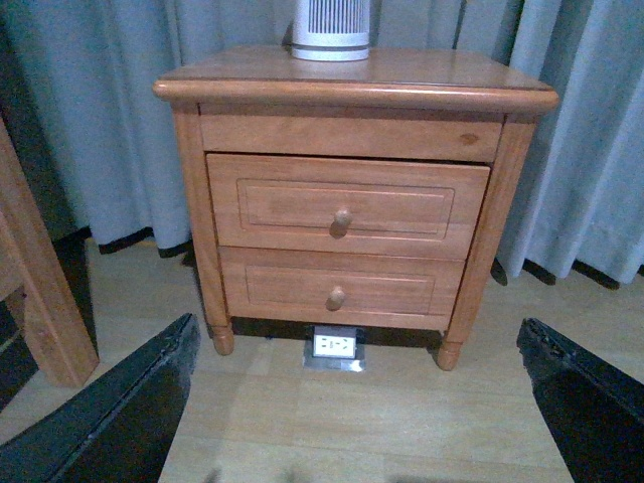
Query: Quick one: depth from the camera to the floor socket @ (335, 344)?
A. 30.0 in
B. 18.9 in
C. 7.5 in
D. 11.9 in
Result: A
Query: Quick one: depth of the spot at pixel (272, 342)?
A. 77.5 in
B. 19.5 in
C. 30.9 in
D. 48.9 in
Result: C
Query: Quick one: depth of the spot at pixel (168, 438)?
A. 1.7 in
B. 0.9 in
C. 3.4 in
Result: C
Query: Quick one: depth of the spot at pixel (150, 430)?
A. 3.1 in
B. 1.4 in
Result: A
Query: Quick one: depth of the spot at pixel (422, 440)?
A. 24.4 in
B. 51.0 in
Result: A
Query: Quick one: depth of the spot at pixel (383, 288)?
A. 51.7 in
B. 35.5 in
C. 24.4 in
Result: C
